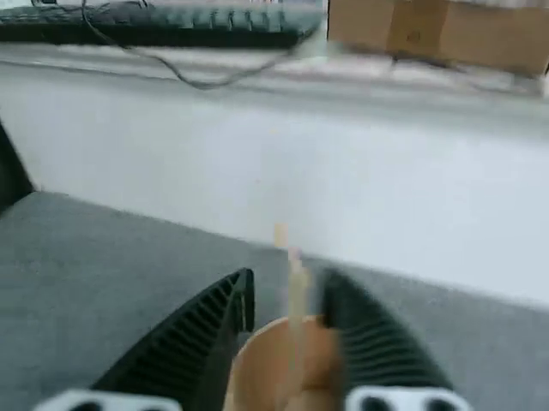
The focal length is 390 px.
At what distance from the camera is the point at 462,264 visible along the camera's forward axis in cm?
42.3

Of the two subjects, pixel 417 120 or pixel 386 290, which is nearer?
pixel 417 120

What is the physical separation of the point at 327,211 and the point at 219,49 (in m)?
0.208

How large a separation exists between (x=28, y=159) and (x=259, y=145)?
41.7 centimetres

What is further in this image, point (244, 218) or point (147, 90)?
point (244, 218)

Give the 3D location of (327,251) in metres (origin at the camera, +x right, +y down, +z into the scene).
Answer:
(0.053, 0.057, 0.487)

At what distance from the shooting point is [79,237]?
1.882 feet

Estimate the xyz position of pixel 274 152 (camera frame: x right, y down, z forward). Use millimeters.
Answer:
(-12, -59, 430)

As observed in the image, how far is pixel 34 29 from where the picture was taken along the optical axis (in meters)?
0.431

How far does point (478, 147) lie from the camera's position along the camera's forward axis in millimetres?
346

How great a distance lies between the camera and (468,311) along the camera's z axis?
438 mm

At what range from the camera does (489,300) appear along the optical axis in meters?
0.438

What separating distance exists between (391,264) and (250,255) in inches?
7.35

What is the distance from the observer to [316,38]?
396mm

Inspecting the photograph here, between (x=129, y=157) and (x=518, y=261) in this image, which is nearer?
(x=518, y=261)

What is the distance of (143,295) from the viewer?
48.0 cm

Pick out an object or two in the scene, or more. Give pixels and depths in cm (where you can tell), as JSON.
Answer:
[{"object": "paper cup", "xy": [274, 364]}, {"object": "white wall", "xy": [386, 197], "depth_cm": 41.0}, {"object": "thin cable", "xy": [176, 73]}, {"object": "wooden chopstick", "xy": [296, 295]}, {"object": "brown cardboard box", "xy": [437, 34], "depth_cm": 29.7}]

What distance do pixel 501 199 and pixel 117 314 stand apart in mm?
432
